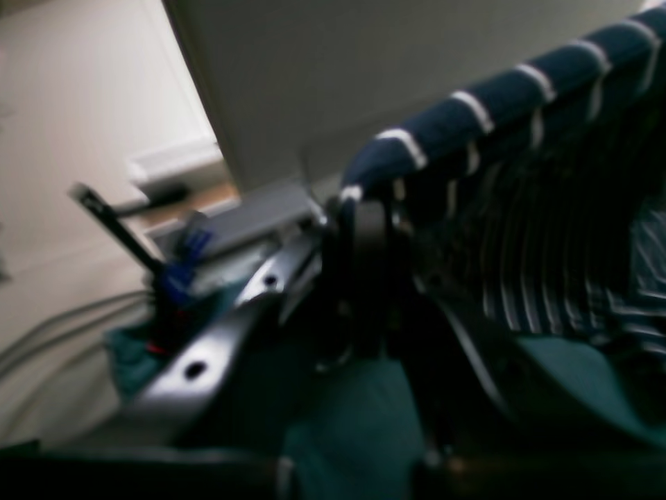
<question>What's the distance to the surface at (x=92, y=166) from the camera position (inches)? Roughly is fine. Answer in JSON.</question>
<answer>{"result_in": 27}</answer>
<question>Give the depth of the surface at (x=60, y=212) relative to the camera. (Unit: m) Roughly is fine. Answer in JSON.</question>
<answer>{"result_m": 0.63}</answer>
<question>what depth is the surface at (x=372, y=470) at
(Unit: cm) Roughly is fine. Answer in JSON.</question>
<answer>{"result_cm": 39}</answer>
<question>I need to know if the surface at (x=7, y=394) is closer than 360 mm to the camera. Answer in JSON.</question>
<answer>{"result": false}</answer>
